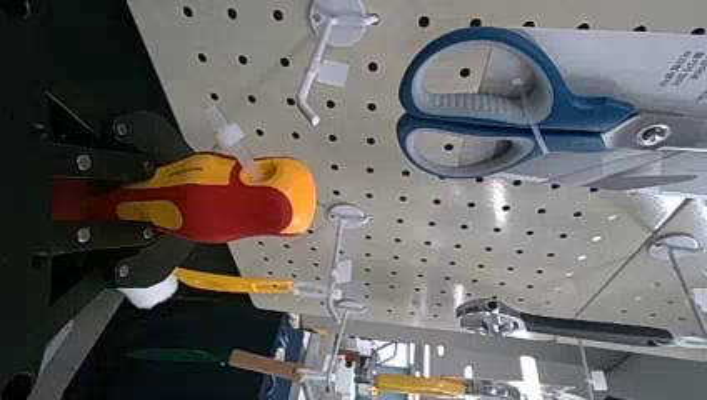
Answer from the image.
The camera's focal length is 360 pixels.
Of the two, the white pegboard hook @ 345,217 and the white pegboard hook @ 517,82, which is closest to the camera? the white pegboard hook @ 517,82
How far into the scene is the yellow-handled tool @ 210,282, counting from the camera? 286 millimeters
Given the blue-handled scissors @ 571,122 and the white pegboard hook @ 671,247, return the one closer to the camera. the blue-handled scissors
